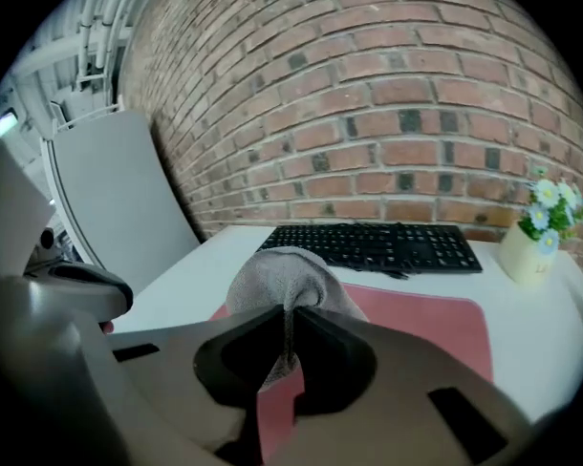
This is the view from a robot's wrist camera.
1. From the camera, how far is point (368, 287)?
Point (368, 287) lies at roughly 195 millimetres from the camera.
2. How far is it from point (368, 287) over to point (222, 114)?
The straight-line distance between point (368, 287) and point (222, 114) is 562 millimetres.
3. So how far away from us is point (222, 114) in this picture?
In camera coordinates, point (222, 114) has a depth of 332 millimetres.
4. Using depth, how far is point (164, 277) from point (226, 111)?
The distance from point (164, 277) to point (226, 111) is 548 millimetres.
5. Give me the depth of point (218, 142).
The camera is separated from point (218, 142) by 399 millimetres.
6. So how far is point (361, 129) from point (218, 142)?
Taking depth into account, point (361, 129) and point (218, 142) are 426 millimetres apart.
